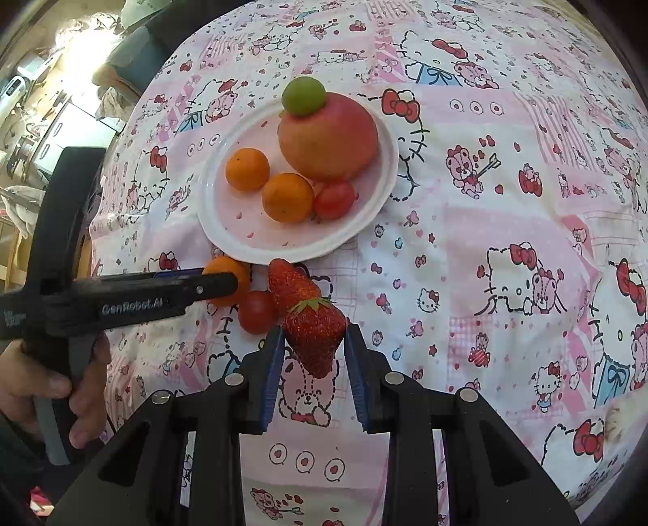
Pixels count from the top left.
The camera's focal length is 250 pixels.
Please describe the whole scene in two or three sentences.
A black gripper is reaching over a table covered with a pink and white Hello Kitty cloth, with strawberries between its jaws. Behind it is a pale plate holding several fruits in orange, red and green, and a hand is visible at the left edge. A cluttered part of the room shows in the top left corner.
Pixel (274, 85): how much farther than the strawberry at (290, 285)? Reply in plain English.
About 9 cm.
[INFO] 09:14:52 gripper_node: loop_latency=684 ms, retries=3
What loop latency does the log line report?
684 ms
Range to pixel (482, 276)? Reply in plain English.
That's 14 cm.
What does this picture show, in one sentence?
It shows a black gripper closing around strawberries on a Hello Kitty tablecloth, near a plate of colourful fruit.
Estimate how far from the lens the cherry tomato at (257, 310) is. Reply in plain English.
The camera is 18 cm from the cherry tomato at (257, 310).
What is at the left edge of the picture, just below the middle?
A person's hand
